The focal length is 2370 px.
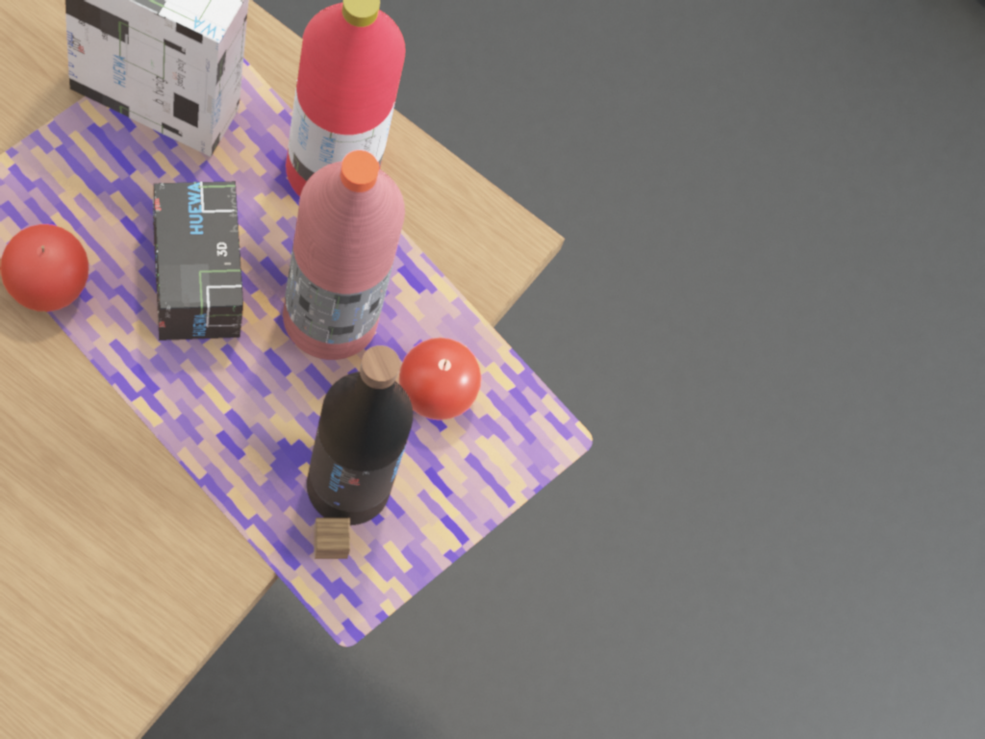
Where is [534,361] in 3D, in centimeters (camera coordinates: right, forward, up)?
(5.5, 310.0, 1.1)

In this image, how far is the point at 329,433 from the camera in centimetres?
193.7

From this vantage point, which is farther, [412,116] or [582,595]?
[412,116]

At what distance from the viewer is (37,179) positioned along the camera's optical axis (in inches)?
86.10

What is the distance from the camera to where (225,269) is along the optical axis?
2.10 m

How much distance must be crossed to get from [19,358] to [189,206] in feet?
0.67

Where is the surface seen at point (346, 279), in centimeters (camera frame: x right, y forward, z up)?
(-12.2, 199.1, 7.6)

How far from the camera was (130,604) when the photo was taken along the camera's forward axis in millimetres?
2056

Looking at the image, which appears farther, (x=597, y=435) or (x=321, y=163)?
(x=597, y=435)

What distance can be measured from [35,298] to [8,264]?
0.04 m

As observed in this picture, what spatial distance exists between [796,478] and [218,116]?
46.86 inches

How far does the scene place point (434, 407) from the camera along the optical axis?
6.915ft

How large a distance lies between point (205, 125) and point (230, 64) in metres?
0.08

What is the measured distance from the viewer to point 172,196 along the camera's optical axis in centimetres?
211.7

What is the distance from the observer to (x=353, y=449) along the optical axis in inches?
76.05

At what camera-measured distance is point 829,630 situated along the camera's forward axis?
118.98 inches

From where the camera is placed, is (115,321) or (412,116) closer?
(115,321)
